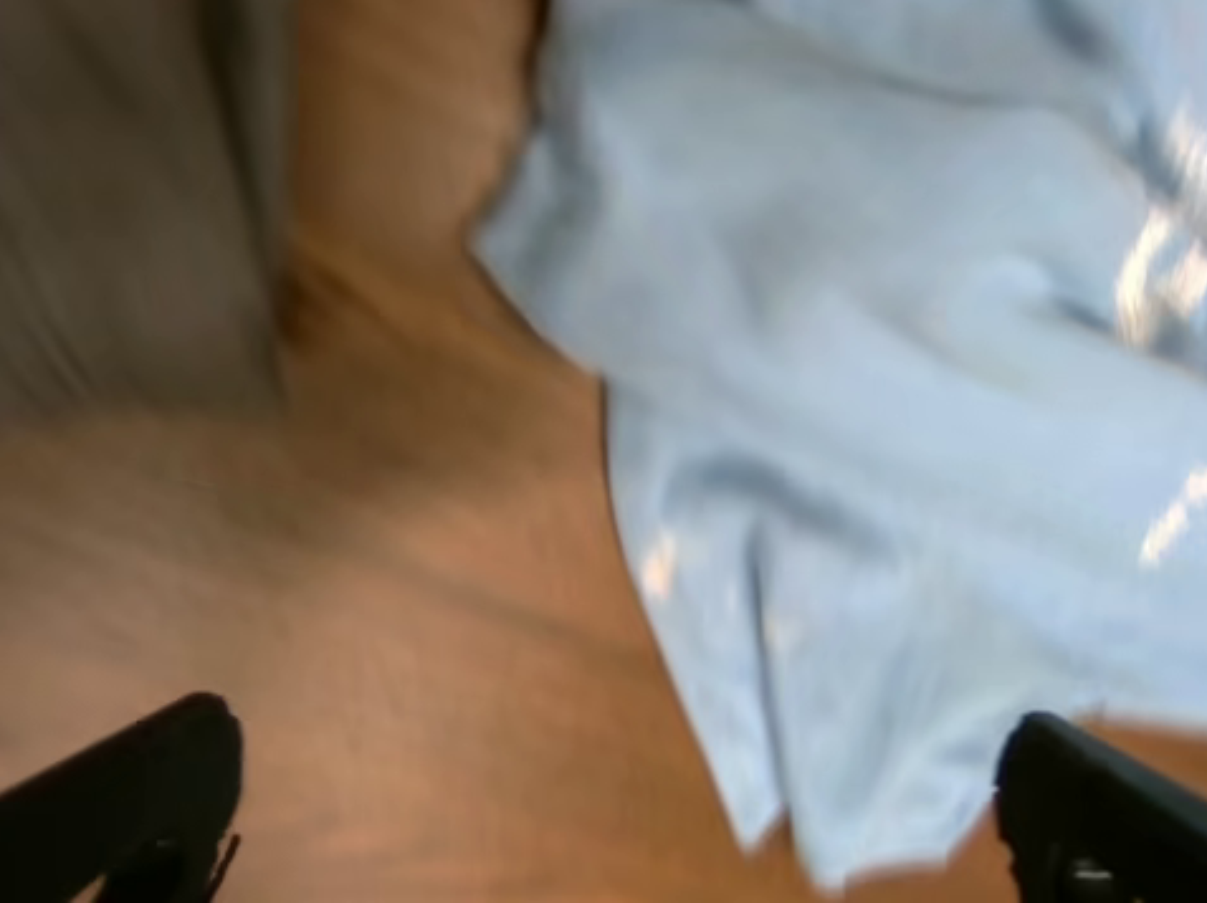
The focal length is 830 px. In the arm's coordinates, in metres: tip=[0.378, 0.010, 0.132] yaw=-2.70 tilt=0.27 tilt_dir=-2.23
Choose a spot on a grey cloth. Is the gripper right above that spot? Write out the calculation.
Grey cloth: pixel (51, 127)
Going straight down, the gripper lands at: (500, 405)
Gap right in the picture ~ -0.075 m
Gap up in the picture ~ 0.069 m
Picture right, in the arm's axes = (cos(yaw), sin(yaw)) = (cos(-2.70), sin(-2.70)) = (-0.904, -0.427)
Picture up, in the arm's axes = (-sin(yaw), cos(yaw)) = (0.427, -0.904)
Move = gap right * picture right + gap up * picture up = -0.075 * (-0.904, -0.427) + 0.069 * (0.427, -0.904) = (0.097, -0.030) m
Target = tip + move = (0.378, 0.010) + (0.097, -0.030) = (0.475, -0.020) m
Distance to move = sqrt(0.097**2 + (-0.030)**2) = 0.102 m
Lined up (within 0.02 m)? 0.102 >= 0.02, so no
